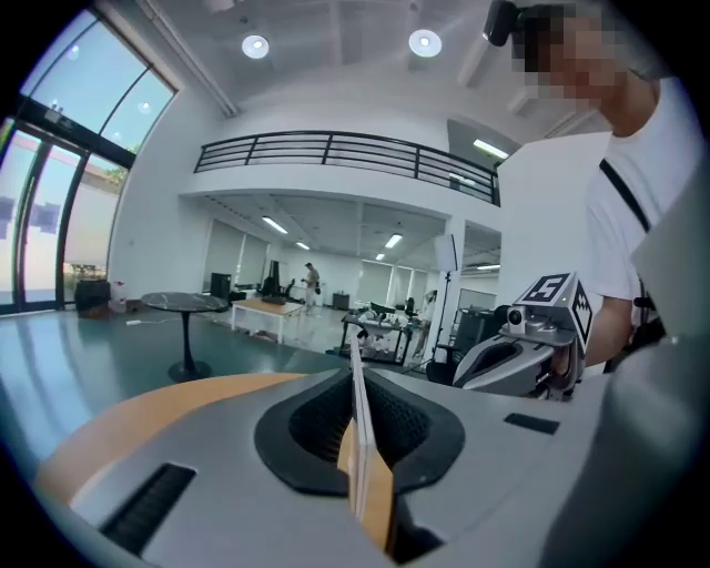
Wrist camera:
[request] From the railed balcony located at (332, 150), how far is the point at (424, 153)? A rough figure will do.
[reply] Around 151 cm
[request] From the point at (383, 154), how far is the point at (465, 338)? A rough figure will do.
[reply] Around 284 cm
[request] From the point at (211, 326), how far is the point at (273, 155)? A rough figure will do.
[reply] Around 304 cm
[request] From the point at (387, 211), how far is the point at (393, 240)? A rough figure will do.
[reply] Around 83 cm
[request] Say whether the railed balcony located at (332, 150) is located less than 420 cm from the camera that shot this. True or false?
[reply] True
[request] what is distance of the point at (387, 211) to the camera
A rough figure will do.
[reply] Around 287 cm
